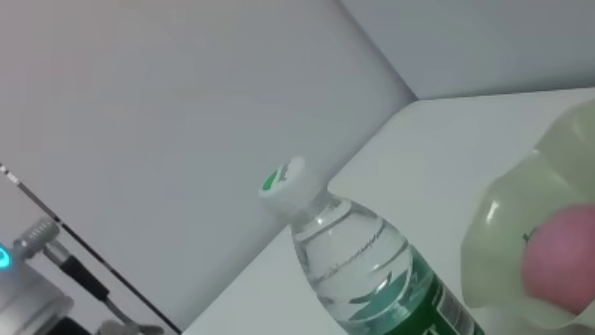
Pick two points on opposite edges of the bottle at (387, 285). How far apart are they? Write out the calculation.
Physical size ≈ 5.8 cm
Edge pixels: (341, 327), (420, 256)
Size in the image = √((420 − 341)² + (327 − 256)²) = 106 px
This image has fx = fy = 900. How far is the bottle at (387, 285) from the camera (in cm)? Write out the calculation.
Distance from the camera = focal length × physical size ÷ size in the image = 900 × 5.8 ÷ 106 = 49.2 cm
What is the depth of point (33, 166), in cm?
86.2
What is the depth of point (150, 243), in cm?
92.6
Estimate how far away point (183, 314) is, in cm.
95.7
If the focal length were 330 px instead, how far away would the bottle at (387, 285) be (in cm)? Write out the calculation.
Distance from the camera = focal length × physical size ÷ size in the image = 330 × 5.8 ÷ 106 = 18.1 cm
